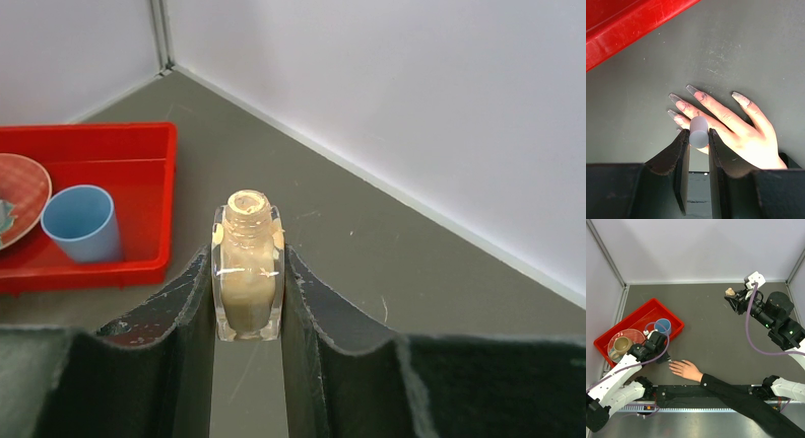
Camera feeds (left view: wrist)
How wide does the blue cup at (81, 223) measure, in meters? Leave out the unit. 0.084
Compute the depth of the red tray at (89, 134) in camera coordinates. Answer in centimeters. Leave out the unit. 68.7
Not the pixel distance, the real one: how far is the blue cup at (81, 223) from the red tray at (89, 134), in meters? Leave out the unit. 0.206
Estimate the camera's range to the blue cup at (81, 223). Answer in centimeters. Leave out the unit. 55.1
